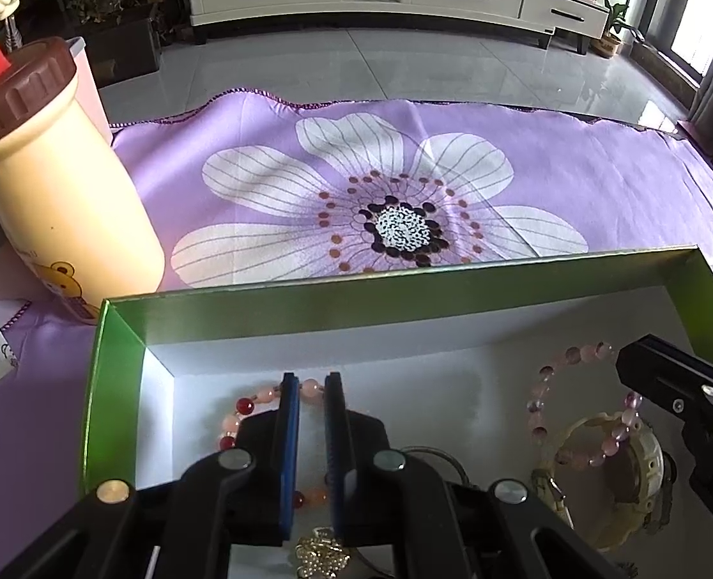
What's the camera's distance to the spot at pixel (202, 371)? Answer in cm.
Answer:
Approximately 16.5 centimeters.
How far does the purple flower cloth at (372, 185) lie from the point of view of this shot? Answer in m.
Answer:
Approximately 0.252 meters.
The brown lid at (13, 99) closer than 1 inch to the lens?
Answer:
No.
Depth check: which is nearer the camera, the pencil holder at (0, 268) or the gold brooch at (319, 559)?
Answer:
The gold brooch.
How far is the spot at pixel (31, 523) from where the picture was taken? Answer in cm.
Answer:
Approximately 11.5 centimeters.
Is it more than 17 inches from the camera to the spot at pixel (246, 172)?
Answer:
No.
